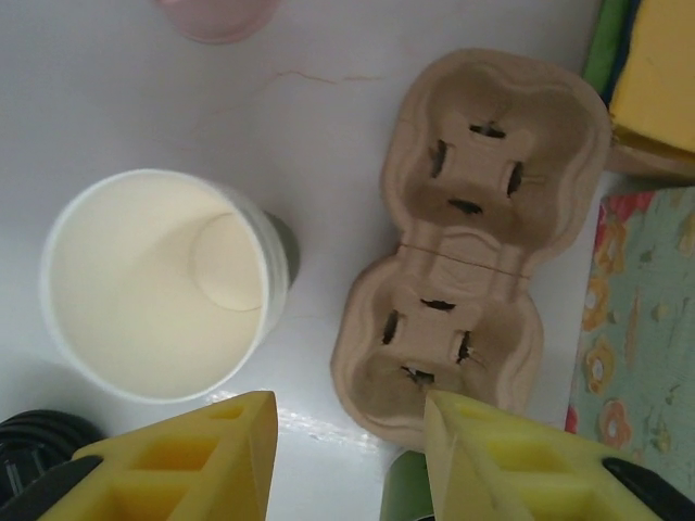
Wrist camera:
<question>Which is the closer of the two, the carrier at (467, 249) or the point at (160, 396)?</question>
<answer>The point at (160, 396).</answer>
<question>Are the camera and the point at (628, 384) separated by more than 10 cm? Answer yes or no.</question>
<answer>Yes.</answer>
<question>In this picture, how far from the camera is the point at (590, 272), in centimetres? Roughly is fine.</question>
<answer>28 cm.</answer>
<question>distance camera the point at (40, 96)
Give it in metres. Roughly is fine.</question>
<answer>0.30 m.</answer>
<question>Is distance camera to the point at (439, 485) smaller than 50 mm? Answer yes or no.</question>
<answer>No.</answer>
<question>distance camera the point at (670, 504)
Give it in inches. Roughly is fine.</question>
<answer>2 in.</answer>
